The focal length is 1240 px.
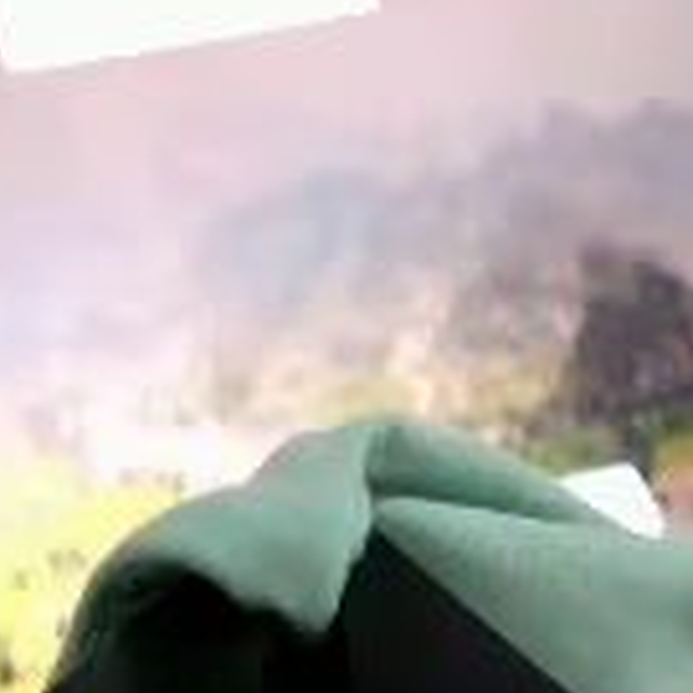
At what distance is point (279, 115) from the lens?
0.81 metres

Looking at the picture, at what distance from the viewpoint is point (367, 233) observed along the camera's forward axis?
0.78 metres

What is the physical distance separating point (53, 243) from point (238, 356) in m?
0.13

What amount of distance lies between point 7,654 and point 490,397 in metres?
0.30

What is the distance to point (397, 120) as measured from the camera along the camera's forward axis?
82.2 centimetres

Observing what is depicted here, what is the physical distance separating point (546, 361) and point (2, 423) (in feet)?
1.05

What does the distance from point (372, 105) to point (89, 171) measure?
0.19m

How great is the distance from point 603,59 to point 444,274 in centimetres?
22.1

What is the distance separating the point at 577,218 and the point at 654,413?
0.14 meters

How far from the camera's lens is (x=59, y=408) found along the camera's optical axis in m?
0.69

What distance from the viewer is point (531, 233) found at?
2.605 ft

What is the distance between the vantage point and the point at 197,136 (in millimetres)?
794

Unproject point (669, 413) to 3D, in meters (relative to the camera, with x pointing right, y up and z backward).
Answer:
(0.193, -0.040, -0.745)

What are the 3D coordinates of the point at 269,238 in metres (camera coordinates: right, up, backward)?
(-0.048, 0.067, -0.764)

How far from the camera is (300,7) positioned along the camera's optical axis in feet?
2.81

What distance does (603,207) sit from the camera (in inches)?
31.96

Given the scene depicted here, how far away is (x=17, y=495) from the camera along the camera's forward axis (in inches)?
26.04

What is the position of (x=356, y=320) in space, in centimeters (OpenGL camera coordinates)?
(0.6, 1.5, -74.5)
